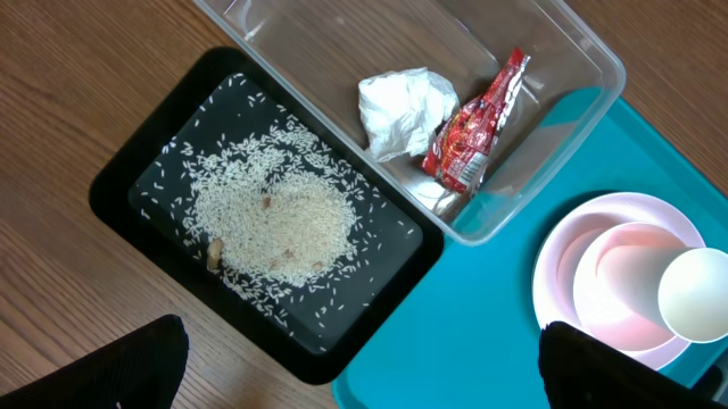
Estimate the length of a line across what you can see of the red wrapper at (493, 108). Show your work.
True size ≈ 13.2 cm
Edges: (443, 184), (528, 56)
Apparent size = sqrt((528 - 443)^2 + (184 - 56)^2) = 154 px
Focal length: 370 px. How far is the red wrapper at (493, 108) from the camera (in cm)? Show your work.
Distance = focal length * true size / apparent size = 370 * 13.2 / 154 = 31.7 cm
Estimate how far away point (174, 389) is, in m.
0.091
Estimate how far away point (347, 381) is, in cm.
36.6
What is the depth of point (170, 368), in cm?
8.7
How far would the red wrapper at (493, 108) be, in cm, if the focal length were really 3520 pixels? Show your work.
Distance = focal length * true size / apparent size = 3520 * 13.2 / 154 = 301.7 cm
